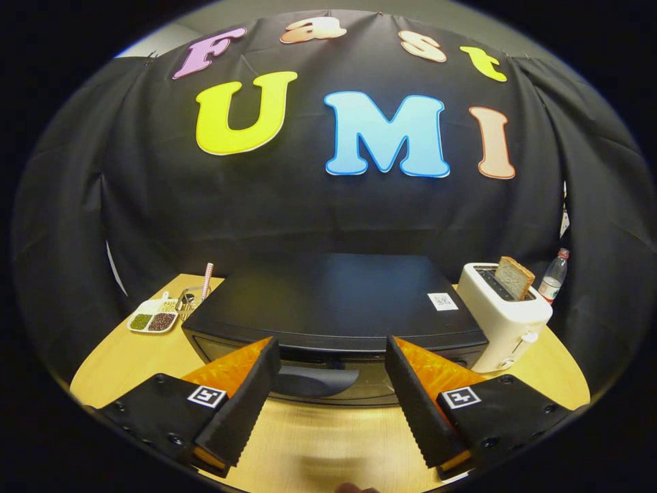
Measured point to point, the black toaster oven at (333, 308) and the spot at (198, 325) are 15.5 cm apart.
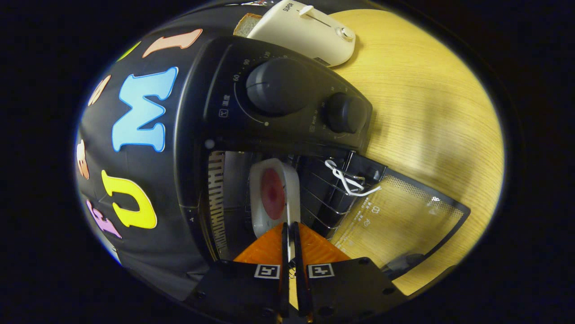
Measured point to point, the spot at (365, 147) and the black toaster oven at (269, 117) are 14.5 cm apart.
